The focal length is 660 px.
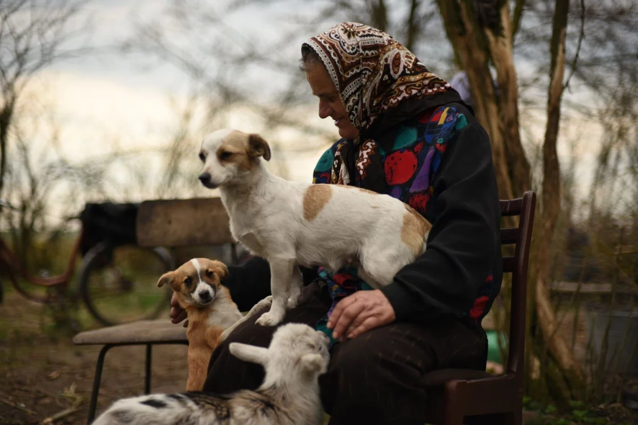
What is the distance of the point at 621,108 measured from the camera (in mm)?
5035

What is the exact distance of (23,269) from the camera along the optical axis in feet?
25.7

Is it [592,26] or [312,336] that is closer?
[312,336]

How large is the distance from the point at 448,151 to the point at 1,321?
7163mm

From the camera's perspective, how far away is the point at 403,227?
7.27ft

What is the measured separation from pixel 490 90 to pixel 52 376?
4.27m

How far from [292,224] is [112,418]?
0.85m

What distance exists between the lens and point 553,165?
455 centimetres

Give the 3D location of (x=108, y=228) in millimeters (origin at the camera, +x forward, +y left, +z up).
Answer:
(7953, 2547, -196)

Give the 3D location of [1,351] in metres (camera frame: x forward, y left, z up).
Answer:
(6.61, 3.18, -1.40)

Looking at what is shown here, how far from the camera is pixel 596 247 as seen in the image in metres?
4.62

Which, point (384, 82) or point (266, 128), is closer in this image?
point (384, 82)

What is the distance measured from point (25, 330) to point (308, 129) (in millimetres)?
4713

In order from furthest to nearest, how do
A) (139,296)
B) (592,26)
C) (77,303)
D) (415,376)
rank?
(139,296), (77,303), (592,26), (415,376)

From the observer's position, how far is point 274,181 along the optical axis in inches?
94.0

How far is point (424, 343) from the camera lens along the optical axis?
6.79 ft

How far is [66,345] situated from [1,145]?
7.93 feet

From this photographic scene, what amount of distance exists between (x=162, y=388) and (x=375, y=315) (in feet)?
12.6

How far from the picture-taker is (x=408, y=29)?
342 inches

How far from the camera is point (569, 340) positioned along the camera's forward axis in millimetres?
7176

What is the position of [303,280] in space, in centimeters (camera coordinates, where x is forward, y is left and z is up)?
(282, 6, -29)

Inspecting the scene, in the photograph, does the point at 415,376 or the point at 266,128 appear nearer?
the point at 415,376

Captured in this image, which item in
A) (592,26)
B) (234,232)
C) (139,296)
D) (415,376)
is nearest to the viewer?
(415,376)
